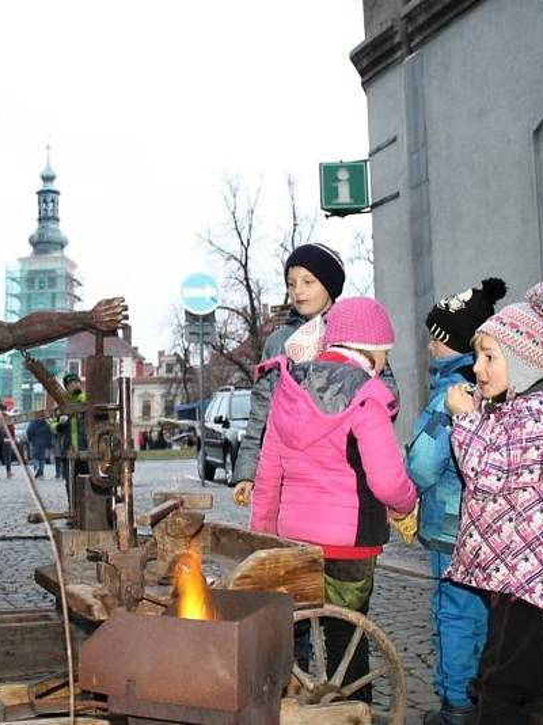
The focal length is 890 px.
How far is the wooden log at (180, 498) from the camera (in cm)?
382.8
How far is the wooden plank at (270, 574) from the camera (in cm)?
306.2
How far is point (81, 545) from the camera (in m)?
4.059
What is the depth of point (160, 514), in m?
3.445
